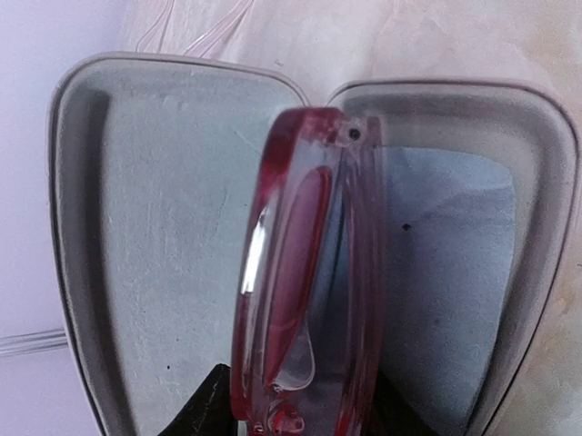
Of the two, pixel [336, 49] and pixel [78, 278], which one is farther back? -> Pixel [336, 49]
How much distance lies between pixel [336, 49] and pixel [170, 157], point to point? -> Approximately 6.6 cm
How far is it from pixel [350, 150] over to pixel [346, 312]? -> Approximately 4.5 cm
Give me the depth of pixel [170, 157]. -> Approximately 8.1 cm
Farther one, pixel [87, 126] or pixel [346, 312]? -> Pixel [346, 312]
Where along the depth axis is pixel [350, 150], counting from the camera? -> Approximately 8.3 cm
